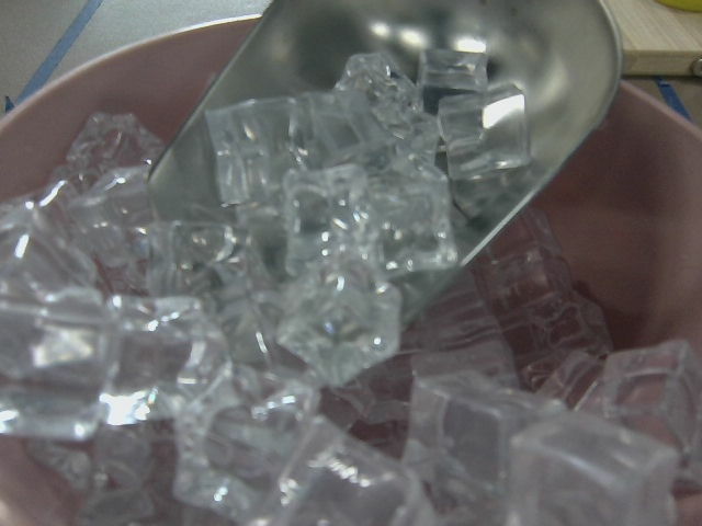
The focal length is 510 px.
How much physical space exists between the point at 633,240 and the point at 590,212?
0.061 feet

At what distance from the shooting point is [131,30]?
1.165ft

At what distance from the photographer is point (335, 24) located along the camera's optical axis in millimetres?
131

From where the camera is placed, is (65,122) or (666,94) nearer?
(65,122)

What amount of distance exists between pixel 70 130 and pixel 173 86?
38 millimetres

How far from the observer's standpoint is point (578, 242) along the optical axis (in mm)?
202

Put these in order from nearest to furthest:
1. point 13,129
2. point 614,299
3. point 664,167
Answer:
point 13,129
point 664,167
point 614,299

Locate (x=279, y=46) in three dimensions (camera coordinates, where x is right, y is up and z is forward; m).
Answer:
(-0.019, 0.056, 0.131)

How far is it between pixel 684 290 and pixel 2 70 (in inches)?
15.27

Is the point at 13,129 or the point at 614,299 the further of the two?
the point at 614,299

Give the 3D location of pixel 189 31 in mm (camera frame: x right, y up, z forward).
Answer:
(-57, 82, 179)

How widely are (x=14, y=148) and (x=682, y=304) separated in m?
0.221

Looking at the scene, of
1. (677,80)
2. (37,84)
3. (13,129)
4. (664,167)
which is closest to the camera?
(13,129)

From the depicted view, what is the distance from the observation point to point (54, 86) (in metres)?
0.160

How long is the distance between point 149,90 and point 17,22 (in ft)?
0.873

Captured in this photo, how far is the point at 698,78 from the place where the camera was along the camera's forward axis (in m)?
0.341

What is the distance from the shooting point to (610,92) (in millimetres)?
121

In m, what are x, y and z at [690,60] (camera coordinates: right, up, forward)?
(0.223, 0.136, 0.334)

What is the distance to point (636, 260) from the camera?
18.8 cm

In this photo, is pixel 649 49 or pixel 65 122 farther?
pixel 649 49

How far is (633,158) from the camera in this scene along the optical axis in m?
0.183

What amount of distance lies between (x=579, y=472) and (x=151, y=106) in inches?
6.73

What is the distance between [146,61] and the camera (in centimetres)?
17.4
